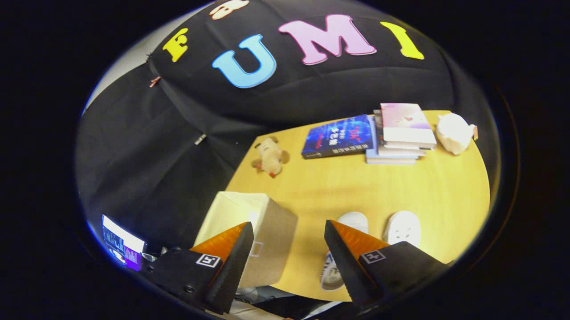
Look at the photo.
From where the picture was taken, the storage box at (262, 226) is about 26.1 cm away.
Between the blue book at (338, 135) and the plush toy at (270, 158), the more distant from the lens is the plush toy.
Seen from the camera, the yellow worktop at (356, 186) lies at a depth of 38.3 cm.
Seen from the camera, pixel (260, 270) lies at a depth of 22.8 cm.
